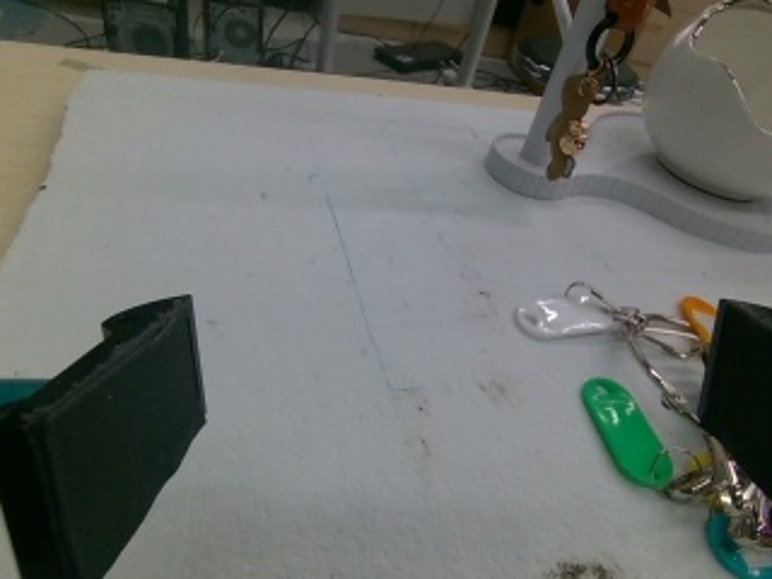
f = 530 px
What is the true length of the green tag near (633, 445), not its size in pixels?
A. 0.022 m
B. 0.010 m
C. 0.047 m
-> C
Tell me: the green tag near (633, 445) or the white egg-shaped bowl, which is nearer the camera?
A. the white egg-shaped bowl
B. the green tag
-> B
